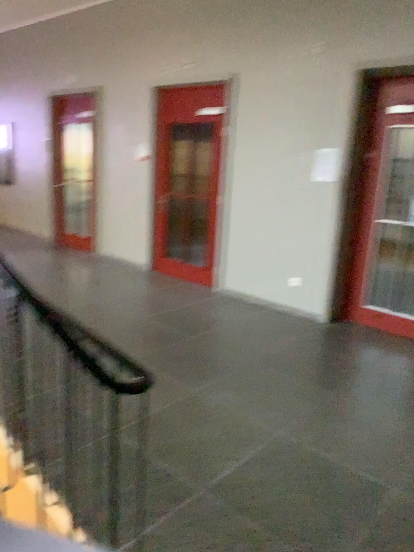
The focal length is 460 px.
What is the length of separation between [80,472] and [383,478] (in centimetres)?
150

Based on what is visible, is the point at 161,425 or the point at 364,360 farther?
the point at 364,360

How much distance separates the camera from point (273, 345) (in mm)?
3904

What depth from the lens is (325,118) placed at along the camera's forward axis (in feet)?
14.6

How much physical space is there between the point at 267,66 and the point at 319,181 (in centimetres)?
134

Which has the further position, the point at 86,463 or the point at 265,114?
the point at 265,114

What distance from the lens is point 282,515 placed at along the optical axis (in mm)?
2029

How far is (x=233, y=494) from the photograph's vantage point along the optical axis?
2137 millimetres

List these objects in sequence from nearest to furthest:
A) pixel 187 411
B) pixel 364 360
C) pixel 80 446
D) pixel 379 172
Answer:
pixel 80 446 → pixel 187 411 → pixel 364 360 → pixel 379 172

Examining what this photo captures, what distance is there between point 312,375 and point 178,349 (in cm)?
106

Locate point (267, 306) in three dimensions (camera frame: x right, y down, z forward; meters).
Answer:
(0.67, 0.40, 4.98)

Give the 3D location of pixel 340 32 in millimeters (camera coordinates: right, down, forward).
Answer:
(1251, -2209, 4246)

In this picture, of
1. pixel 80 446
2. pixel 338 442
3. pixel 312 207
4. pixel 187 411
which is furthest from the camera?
pixel 312 207

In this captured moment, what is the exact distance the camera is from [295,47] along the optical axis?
179 inches

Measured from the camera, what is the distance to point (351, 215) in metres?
4.52

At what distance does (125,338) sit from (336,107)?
2917mm

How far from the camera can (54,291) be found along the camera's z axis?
4809 mm

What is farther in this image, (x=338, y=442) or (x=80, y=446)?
(x=338, y=442)

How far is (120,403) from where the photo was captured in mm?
2840

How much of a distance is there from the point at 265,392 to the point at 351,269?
6.56ft

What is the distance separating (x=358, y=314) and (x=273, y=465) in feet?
8.55

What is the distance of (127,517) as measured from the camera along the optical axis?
6.38 feet

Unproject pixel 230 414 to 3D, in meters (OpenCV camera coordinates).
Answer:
(0.15, 0.89, 2.81)
